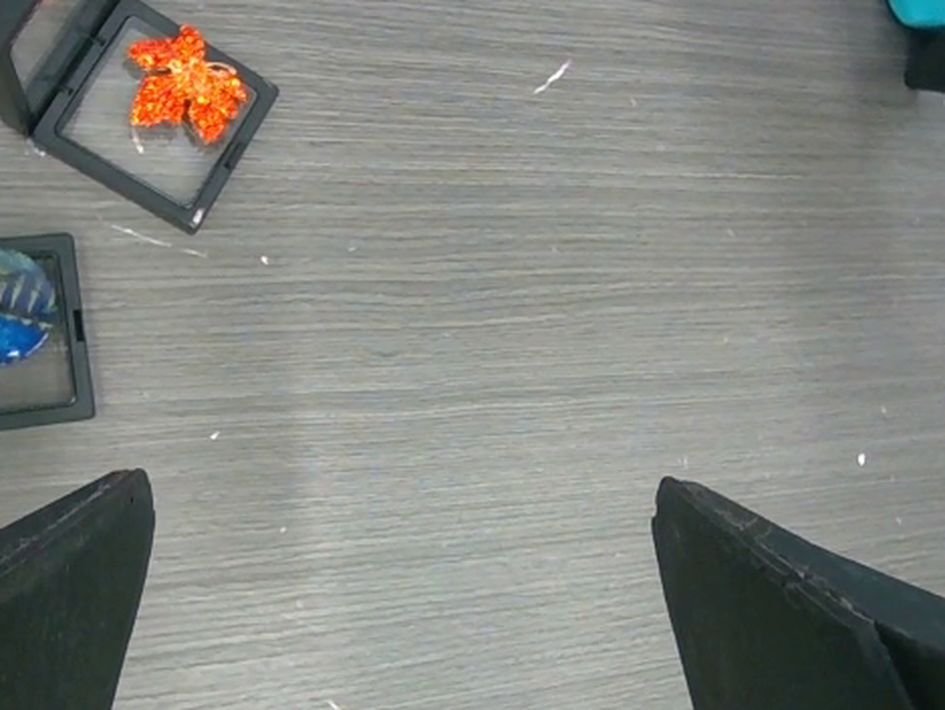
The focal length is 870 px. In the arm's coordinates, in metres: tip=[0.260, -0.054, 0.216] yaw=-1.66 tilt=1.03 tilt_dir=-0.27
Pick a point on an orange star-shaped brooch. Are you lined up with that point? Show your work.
Orange star-shaped brooch: pixel (192, 87)
Going straight down, the gripper lands at: (254, 495)
Error right in the picture ≈ -0.030 m
Error up in the picture ≈ 0.154 m
Picture right, in the arm's axes = (cos(yaw), sin(yaw)) = (cos(-1.66), sin(-1.66)) = (-0.089, -0.996)
Picture up, in the arm's axes = (-sin(yaw), cos(yaw)) = (0.996, -0.089)
Move = error right × picture right + error up × picture up = -0.030 × (-0.089, -0.996) + 0.154 × (0.996, -0.089) = (0.156, 0.016) m
New position = tip + move = (0.260, -0.054) + (0.156, 0.016) = (0.416, -0.038) m
Length of the move = √(0.156² + 0.016²) = 0.157 m
Lined up (within 0.02 m)? 0.157 ≥ 0.02, so no
